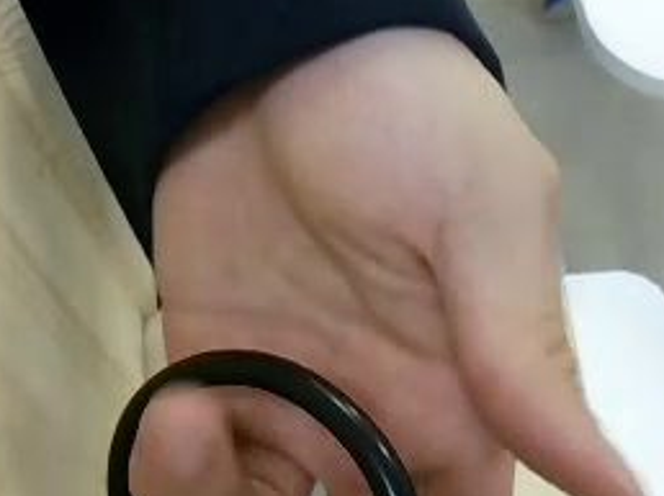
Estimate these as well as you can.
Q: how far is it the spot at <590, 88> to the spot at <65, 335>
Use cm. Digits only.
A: 136.5
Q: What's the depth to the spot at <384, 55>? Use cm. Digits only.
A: 18.7
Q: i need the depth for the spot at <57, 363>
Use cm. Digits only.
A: 26.7
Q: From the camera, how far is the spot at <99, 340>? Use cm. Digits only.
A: 31.0
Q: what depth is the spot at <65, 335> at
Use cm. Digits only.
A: 27.9
